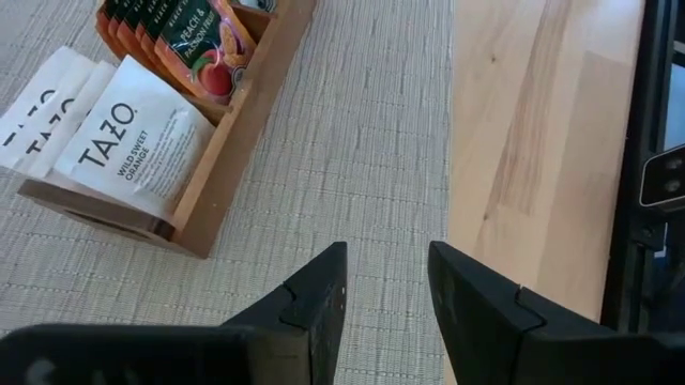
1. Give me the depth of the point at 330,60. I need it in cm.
about 29.2cm
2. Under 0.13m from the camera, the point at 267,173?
no
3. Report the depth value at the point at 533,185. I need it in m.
about 0.274m
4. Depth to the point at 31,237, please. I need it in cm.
about 21.3cm
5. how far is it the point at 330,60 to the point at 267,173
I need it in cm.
about 11.6cm
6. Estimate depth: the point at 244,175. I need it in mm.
about 246mm
